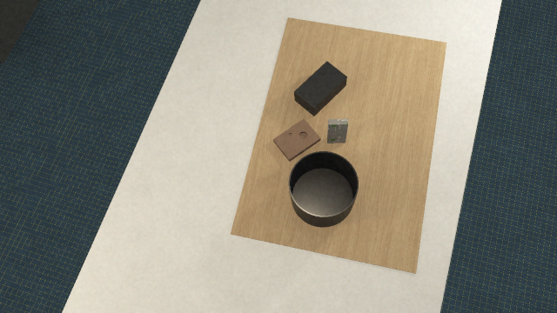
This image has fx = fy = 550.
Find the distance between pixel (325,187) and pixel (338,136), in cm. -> Roughly 11.5 cm.
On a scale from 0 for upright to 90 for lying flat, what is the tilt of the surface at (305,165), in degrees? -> Roughly 2 deg.
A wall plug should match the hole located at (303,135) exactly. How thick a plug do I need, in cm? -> Roughly 1.8 cm.
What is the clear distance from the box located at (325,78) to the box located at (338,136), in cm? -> Roughly 6.1 cm.
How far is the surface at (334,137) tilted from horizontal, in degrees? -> Roughly 90 deg.
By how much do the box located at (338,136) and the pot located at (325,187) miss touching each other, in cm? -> Roughly 5.6 cm.
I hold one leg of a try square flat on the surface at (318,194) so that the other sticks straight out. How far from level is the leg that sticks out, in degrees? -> Roughly 90 deg.
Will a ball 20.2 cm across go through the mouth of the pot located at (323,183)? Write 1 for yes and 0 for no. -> 0
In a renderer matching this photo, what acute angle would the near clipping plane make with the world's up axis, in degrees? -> Roughly 67 deg.
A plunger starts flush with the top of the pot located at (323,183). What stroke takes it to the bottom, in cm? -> Roughly 8.3 cm.
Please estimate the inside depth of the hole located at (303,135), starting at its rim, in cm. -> Roughly 0.6 cm.
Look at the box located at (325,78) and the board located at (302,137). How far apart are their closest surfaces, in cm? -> Roughly 2.3 cm.
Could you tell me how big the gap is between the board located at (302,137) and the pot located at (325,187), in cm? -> Roughly 4.1 cm.
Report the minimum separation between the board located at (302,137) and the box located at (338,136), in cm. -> Roughly 1.4 cm.
